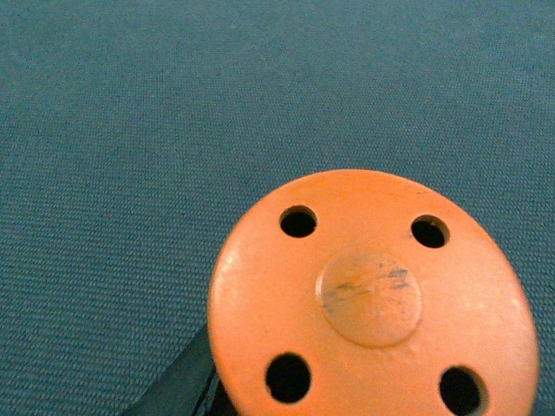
Prompt: What's the distance to point <532, 167> from the camera position? Tell me briefly.
Response: The depth of point <532, 167> is 16.6 centimetres.

Prompt: What's the distance to point <452, 282> from the camera position? Tell me briefly.
Response: The depth of point <452, 282> is 6.6 centimetres.

Prompt: What's the distance to point <76, 331> from the camera position? Tell me briefly.
Response: The depth of point <76, 331> is 12.7 centimetres.

Prompt: What's the distance to point <175, 102> from the camera position? Tell me briefly.
Response: The depth of point <175, 102> is 19.8 centimetres.

Prompt: What's the distance to point <282, 217> from the camera position? Tell me briefly.
Response: The depth of point <282, 217> is 7.0 centimetres.

Prompt: What's the distance to point <67, 33> from the camera position? Tell me briefly.
Response: The depth of point <67, 33> is 24.7 centimetres.

Prompt: In this picture, how far from the camera is point <440, 263>? Tell me briefly.
Response: The range from the camera to point <440, 263> is 6.7 centimetres.

Prompt: How far is point <76, 331> from point <440, 263>? Tell me briefly.
Response: Measured in 3D, the distance from point <76, 331> to point <440, 263> is 12.7 centimetres.

